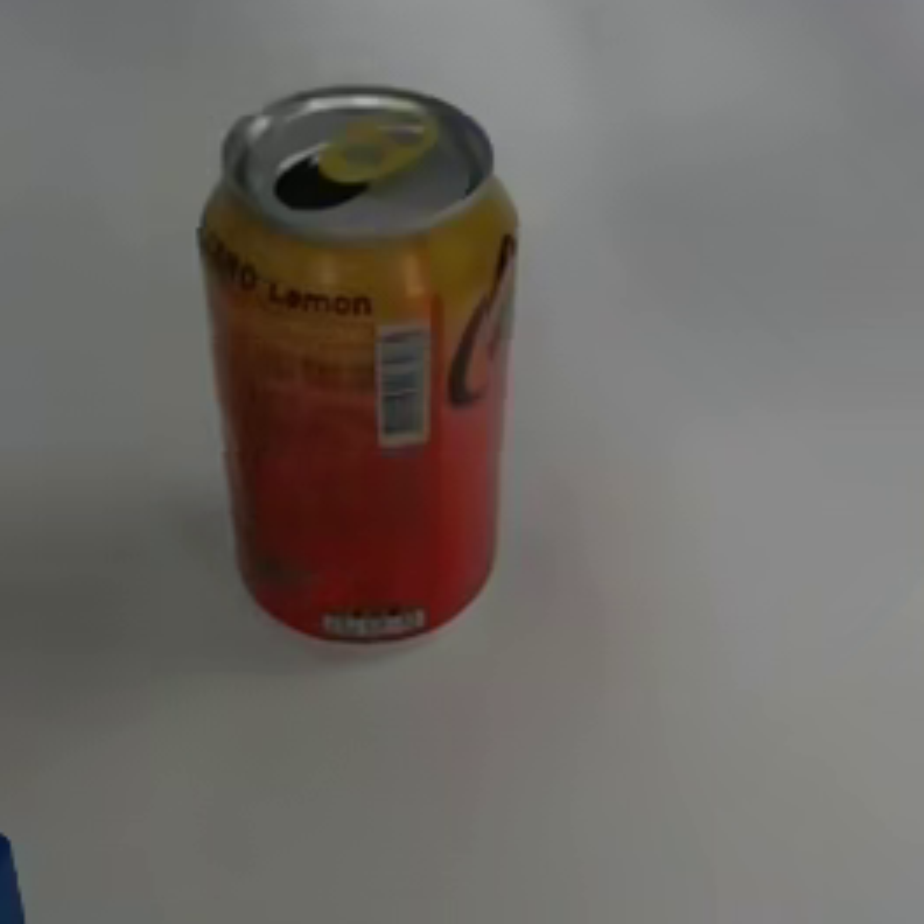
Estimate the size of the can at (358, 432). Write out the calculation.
Actual size ≈ 12.9 cm
Endpoints: (358, 89), (358, 642)
Apparent size = 642 - 89 = 553 px
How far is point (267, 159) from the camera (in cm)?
27.5
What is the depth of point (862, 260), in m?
0.486
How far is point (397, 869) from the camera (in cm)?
29.6
